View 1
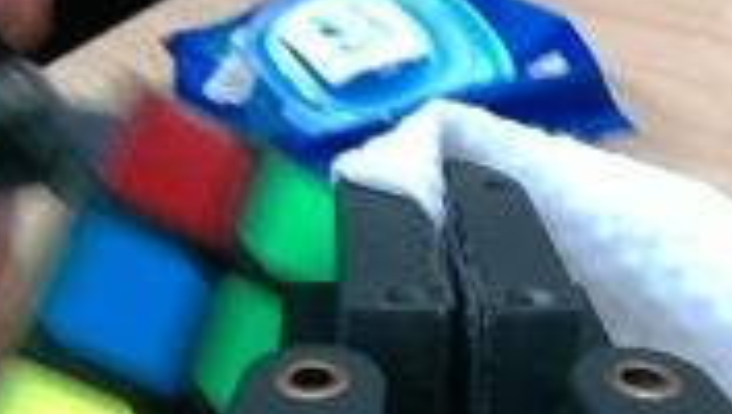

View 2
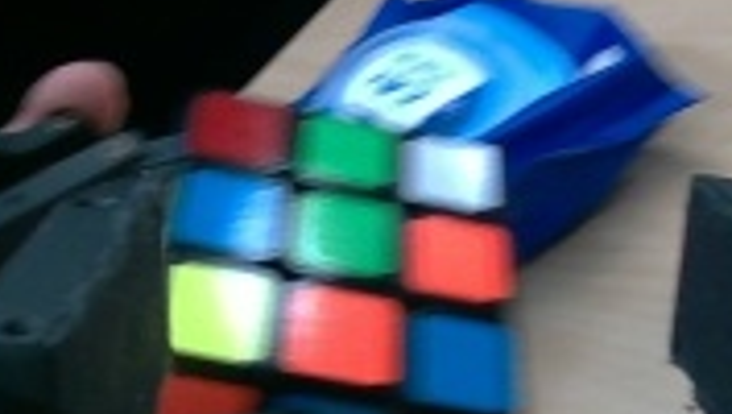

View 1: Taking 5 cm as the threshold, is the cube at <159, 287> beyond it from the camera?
yes
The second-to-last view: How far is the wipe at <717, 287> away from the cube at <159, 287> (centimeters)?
7.5 cm
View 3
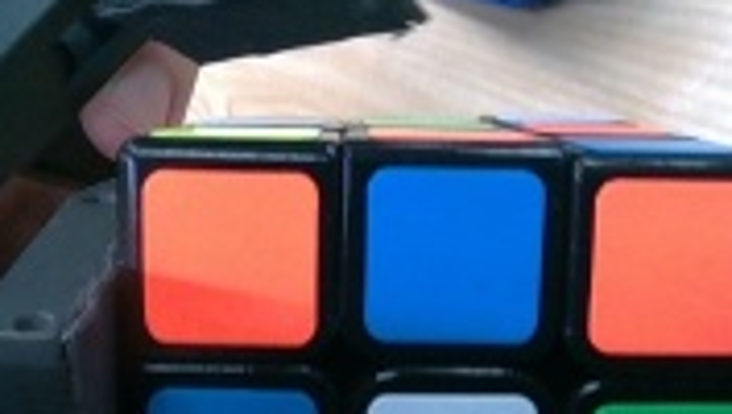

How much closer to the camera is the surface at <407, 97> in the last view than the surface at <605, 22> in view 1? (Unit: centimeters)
9.0 cm
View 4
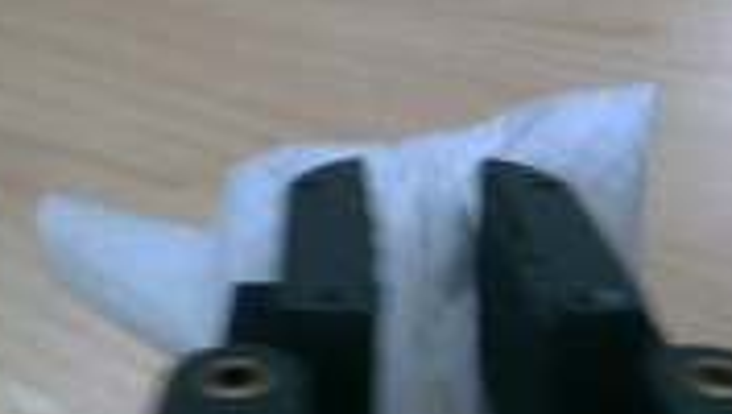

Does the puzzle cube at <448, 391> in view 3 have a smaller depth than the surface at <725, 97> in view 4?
yes
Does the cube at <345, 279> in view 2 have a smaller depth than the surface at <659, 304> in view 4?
yes
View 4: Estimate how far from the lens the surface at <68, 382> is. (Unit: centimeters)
17.8 cm
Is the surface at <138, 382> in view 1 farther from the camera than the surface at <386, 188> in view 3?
yes
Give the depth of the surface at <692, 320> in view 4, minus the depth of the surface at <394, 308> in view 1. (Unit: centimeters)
10.2 cm
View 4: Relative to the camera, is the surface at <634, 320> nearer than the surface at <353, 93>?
yes
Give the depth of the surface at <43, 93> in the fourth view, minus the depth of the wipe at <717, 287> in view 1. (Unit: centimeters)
13.2 cm
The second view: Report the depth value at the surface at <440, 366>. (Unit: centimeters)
14.2 cm
